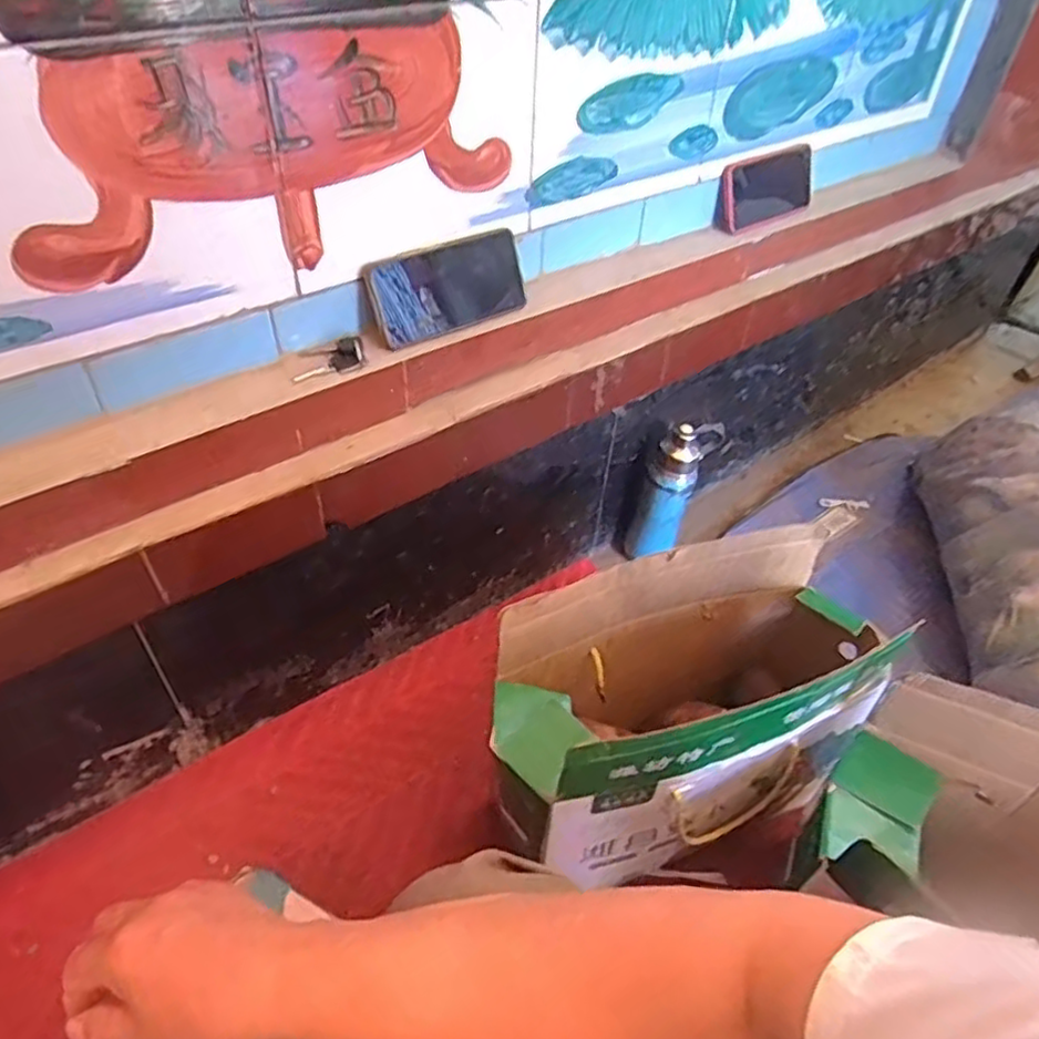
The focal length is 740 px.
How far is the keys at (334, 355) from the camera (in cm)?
65.4
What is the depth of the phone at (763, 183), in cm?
89.7
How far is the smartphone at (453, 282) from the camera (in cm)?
70.3
